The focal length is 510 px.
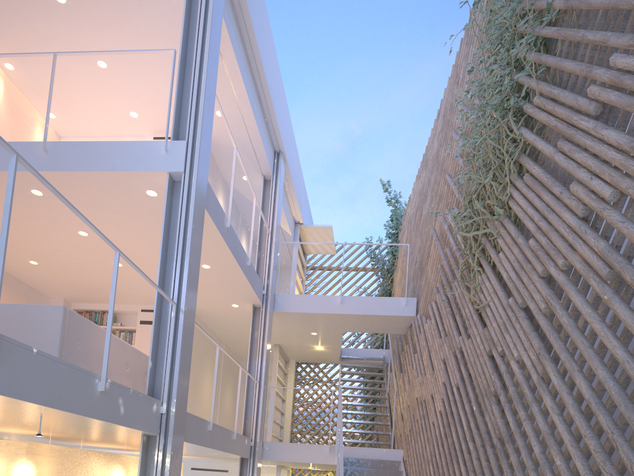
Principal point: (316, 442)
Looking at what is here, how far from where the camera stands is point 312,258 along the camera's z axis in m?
6.56

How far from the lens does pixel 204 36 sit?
2642 millimetres

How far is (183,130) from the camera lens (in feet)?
8.73

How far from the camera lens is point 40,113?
3.91 m

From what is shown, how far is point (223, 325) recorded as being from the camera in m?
5.05

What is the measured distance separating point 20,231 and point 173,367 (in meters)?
1.81

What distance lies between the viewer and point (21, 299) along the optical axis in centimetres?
424

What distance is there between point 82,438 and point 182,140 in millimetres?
1786

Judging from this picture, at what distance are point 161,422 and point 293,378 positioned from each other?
391cm

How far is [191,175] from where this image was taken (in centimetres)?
258

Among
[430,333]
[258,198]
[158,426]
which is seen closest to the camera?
[158,426]

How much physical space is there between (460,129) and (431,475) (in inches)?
76.9

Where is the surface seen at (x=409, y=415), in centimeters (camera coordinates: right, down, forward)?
(76, -23, 418)

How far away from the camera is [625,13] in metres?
1.47

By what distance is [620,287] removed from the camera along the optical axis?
1479 mm

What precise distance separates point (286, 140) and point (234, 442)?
2809 millimetres

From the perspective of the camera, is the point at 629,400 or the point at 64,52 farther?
the point at 64,52

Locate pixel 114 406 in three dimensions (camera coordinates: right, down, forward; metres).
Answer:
(-0.80, -0.14, 2.02)

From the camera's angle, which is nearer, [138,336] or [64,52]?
[64,52]

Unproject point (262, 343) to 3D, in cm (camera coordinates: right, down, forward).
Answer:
(-47, -85, 437)

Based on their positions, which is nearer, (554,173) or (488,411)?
(554,173)

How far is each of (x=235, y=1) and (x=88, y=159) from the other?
150 centimetres

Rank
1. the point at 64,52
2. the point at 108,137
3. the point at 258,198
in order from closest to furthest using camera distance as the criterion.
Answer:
the point at 64,52 → the point at 108,137 → the point at 258,198
